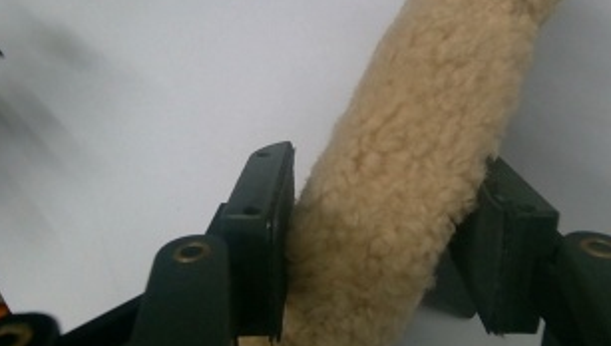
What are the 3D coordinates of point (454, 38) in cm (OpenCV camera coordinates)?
(3.1, -2.8, 8.7)

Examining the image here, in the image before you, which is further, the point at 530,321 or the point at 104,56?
the point at 104,56

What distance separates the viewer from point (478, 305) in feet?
0.268

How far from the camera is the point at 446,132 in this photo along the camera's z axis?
0.279 ft

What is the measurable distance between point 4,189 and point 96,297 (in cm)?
11.5

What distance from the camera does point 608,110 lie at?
175mm

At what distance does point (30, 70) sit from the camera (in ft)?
1.072

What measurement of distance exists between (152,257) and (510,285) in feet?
0.697

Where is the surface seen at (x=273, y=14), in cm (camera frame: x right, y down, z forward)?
(-1.9, -9.4, 25.4)

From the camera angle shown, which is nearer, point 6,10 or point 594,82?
point 594,82

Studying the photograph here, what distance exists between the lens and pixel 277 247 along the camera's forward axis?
8.1 cm

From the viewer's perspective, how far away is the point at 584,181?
0.569ft

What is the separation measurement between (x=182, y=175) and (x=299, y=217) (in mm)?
173

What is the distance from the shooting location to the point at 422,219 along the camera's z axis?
0.085 metres

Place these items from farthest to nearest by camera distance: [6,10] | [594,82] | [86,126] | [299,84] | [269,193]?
[6,10]
[86,126]
[299,84]
[594,82]
[269,193]

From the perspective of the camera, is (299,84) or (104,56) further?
(104,56)

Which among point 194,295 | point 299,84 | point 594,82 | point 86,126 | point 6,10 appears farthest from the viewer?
point 6,10

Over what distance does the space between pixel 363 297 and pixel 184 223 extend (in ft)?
0.573

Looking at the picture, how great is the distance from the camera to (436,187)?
8.5cm

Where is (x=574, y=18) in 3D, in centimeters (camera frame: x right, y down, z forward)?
(12.5, -7.2, 18.9)

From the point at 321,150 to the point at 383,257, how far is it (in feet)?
0.459

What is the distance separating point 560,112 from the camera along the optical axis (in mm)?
183

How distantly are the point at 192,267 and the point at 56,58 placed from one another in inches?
12.44
